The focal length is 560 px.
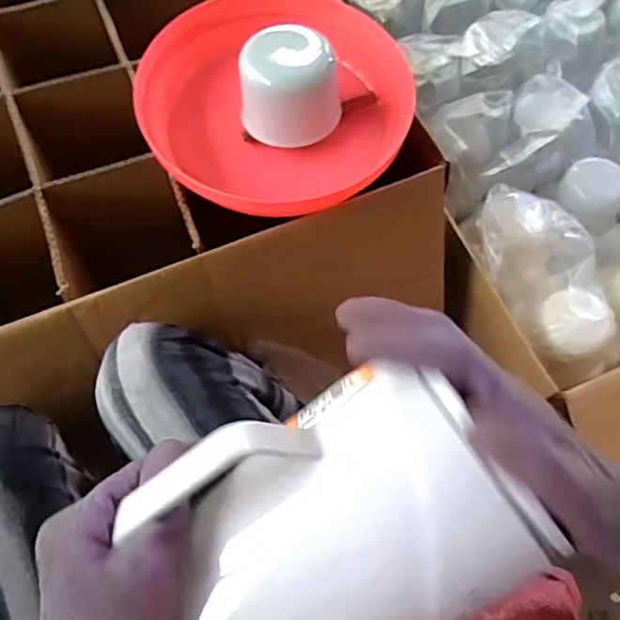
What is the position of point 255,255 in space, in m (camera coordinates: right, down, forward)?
(-0.047, -0.047, 0.483)

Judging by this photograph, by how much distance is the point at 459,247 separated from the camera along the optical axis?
0.633 metres

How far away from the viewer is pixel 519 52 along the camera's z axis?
31.01 inches

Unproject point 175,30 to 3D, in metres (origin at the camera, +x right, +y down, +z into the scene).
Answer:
(-0.117, -0.242, 0.485)

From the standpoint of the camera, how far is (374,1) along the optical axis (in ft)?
2.626

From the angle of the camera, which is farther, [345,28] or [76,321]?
[345,28]

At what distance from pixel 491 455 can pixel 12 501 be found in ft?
0.924

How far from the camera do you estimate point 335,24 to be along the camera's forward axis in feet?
1.681

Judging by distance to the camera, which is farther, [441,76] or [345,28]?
[441,76]

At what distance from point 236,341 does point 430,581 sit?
0.327m

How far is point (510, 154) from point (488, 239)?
14.9 centimetres

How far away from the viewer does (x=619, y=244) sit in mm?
722

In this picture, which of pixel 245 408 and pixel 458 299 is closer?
pixel 245 408

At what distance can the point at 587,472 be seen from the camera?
23.5 cm

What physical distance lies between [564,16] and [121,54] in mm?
624

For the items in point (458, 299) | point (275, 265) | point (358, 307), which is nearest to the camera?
point (358, 307)

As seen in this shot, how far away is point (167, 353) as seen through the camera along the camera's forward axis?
38.9 cm

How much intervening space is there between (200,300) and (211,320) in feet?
0.099

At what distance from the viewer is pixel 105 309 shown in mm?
447

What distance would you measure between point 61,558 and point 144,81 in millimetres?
379

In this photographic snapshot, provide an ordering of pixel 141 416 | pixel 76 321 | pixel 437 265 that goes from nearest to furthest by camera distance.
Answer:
pixel 141 416 < pixel 76 321 < pixel 437 265

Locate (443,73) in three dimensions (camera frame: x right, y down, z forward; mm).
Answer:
(179, -316, 752)

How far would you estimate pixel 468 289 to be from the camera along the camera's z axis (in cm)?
64.2
